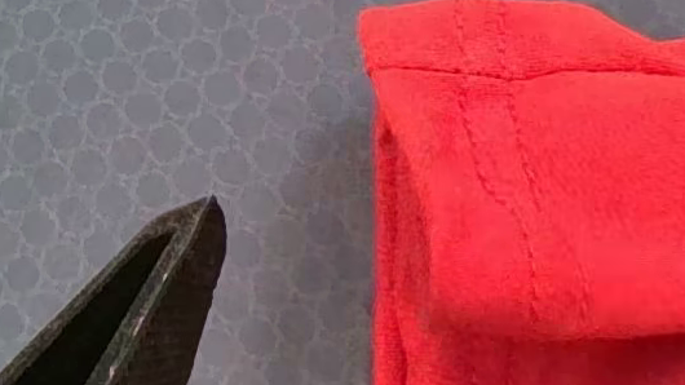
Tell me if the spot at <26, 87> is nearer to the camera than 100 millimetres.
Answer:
No.
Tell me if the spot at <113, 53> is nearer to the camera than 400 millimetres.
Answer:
Yes.
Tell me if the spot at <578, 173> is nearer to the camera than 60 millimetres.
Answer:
No.
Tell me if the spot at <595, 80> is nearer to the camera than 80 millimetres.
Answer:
No.
